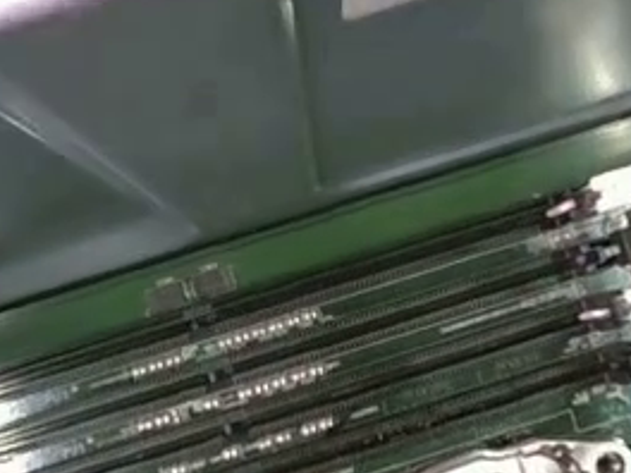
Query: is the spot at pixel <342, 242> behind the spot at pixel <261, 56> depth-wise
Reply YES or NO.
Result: YES.
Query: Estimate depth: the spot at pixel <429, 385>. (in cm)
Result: Maybe 17.8 centimeters.
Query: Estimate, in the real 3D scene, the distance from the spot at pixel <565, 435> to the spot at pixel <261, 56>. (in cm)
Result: Around 11.8 centimeters.
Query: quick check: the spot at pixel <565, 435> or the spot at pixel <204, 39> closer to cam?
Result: The spot at pixel <204, 39>.
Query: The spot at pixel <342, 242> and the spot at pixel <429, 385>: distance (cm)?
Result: Looks like 3.2 centimeters.
